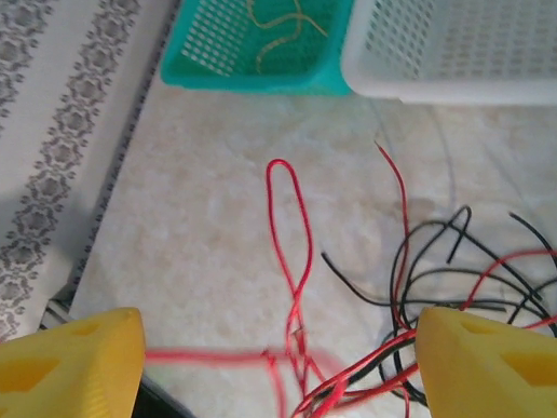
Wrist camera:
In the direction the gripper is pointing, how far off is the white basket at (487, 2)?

The axial distance from the jaws to the white basket at (487, 2) is 368 mm.

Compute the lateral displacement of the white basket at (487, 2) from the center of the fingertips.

The horizontal offset in the image from the tool tip to the white basket at (487, 2) is 204 mm to the right.

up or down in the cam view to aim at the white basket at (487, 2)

To point straight at the white basket at (487, 2), the robot's hand shifts in its camera picture up.

